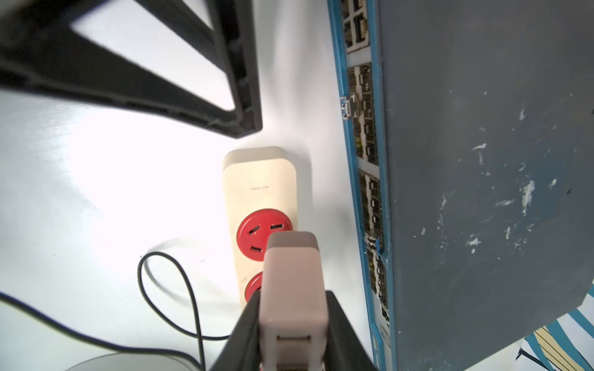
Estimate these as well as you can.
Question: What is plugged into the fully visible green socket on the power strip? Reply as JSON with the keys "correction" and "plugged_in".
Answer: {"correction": "The fully visible socket is red, not green.", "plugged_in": "nothing"}

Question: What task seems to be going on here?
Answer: The gripper seems to be holding a pale pink block over a power strip, perhaps to plug it in or pull it out.

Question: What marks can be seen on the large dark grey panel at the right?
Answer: It has scattered pale scuffs and chipped-looking patches.

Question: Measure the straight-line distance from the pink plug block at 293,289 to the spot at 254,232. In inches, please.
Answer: ~2.1 inches

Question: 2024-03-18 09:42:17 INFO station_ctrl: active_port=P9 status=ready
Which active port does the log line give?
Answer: Port P9

